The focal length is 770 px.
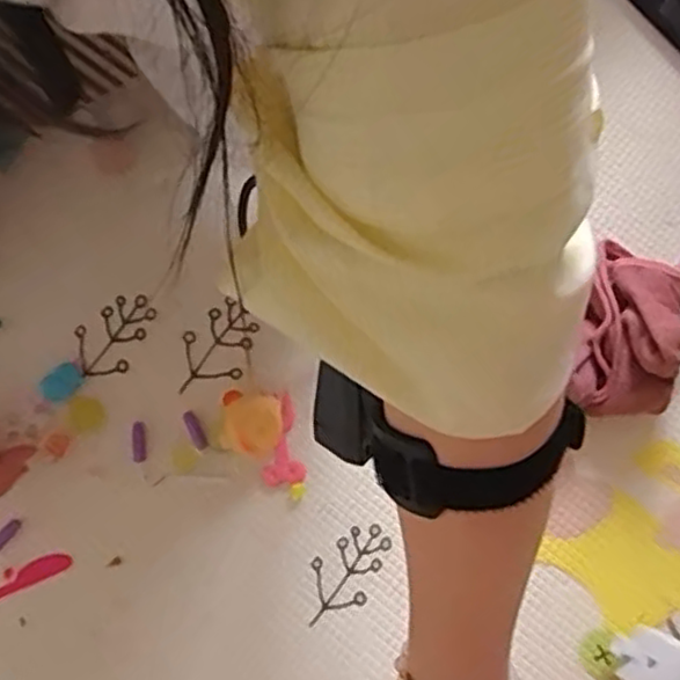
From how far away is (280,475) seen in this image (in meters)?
0.477

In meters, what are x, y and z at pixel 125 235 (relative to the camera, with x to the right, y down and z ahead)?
(-0.141, -0.071, 0.526)

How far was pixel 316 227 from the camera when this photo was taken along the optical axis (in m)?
0.212

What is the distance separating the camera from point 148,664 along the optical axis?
0.469 metres

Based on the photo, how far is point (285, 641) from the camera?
461mm

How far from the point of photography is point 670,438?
0.460 meters

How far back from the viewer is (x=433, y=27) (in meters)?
0.158

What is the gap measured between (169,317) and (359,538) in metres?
0.186

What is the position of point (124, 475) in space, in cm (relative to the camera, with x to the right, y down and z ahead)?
(-13.0, 8.1, 48.6)

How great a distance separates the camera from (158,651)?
46.9cm

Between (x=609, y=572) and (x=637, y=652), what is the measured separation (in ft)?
0.158

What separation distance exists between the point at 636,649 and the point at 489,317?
294 mm

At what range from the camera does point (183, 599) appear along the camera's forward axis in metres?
0.474

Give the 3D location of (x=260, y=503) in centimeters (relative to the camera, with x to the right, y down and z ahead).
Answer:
(-4.7, 9.8, 47.7)

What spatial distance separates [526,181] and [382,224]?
1.50 inches

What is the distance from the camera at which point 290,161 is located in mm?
214

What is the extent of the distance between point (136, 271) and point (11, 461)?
5.53 inches

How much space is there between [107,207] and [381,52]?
410 mm
